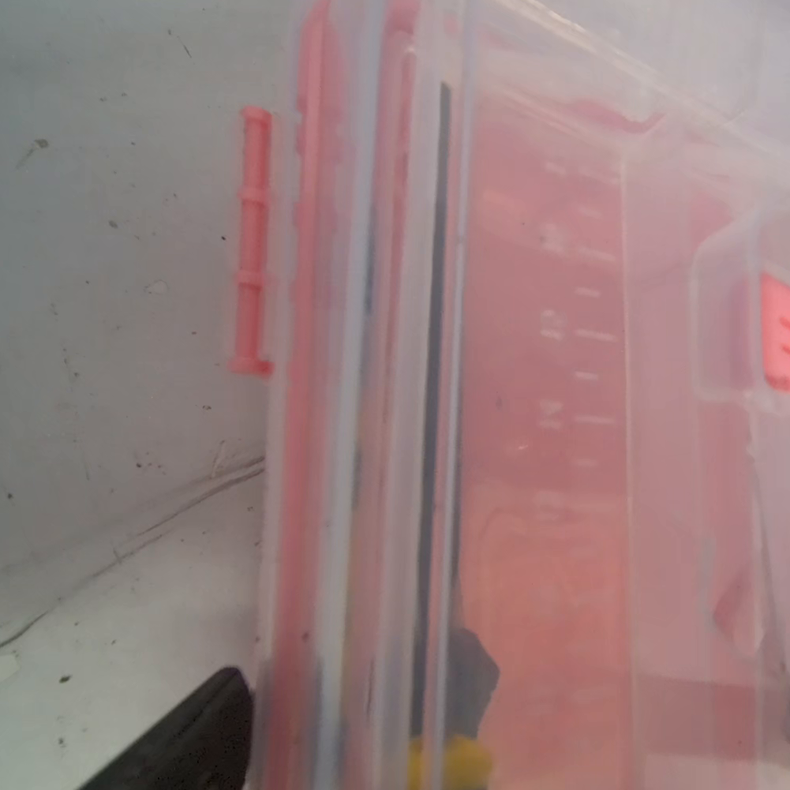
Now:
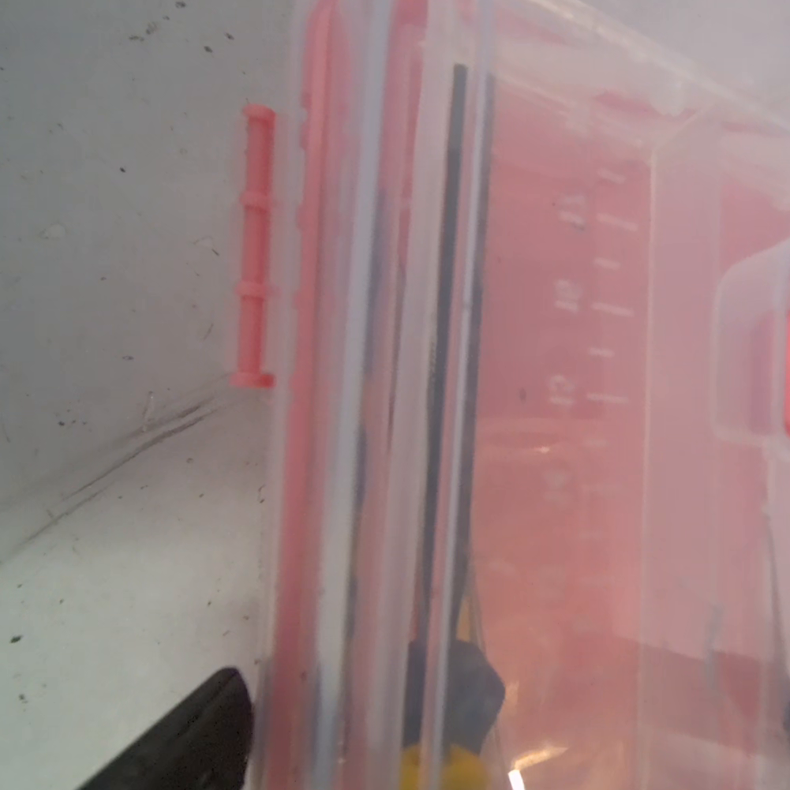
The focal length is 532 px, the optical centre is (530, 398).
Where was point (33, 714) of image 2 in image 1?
[70, 760]
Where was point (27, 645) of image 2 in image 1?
[74, 687]
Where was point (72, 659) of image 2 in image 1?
[115, 703]
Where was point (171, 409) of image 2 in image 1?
[240, 458]
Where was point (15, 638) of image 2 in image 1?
[64, 678]
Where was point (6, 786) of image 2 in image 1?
out of view
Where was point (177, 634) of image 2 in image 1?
hidden
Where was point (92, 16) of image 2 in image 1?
[215, 106]
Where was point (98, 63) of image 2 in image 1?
[214, 145]
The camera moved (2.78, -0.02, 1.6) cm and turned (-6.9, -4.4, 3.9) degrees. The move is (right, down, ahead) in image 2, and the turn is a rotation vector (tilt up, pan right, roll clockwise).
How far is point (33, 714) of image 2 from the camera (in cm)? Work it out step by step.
Same point in image 1: (70, 760)
Lens distortion: small, but non-square pixels can throw off triangulation
Depth by eye ≈ 13.6 cm
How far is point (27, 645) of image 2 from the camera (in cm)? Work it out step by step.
Same point in image 1: (74, 687)
Lens distortion: small, but non-square pixels can throw off triangulation
Depth by eye ≈ 13.6 cm
